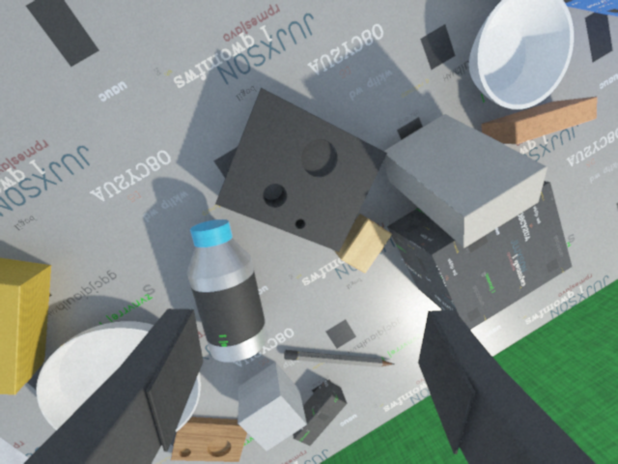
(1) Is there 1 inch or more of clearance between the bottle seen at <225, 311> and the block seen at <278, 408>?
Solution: yep
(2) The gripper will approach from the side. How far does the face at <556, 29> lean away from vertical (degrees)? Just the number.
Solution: 23
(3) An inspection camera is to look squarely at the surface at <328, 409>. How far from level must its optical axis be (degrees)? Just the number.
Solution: 89
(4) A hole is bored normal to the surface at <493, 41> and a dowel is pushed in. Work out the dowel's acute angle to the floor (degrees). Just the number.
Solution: 90
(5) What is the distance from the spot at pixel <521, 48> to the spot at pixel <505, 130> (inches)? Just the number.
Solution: 3
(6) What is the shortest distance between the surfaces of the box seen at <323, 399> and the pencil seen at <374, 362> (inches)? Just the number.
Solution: 1
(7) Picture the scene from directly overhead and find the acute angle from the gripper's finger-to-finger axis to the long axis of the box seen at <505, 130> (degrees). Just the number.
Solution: 16
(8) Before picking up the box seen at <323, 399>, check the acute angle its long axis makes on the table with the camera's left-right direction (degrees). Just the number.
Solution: 51
